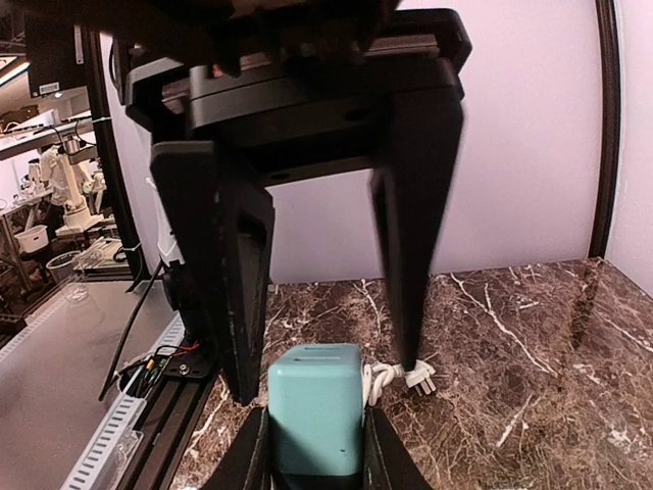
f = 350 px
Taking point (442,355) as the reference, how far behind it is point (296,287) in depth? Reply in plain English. 21.7 cm.
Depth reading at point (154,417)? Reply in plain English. Around 35.5 cm.
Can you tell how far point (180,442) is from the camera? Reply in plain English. Somewhere near 32.4 cm.
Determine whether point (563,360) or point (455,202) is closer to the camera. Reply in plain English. Point (563,360) is in front.
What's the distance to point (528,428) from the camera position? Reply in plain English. Point (528,428) sits about 28.1 cm away.
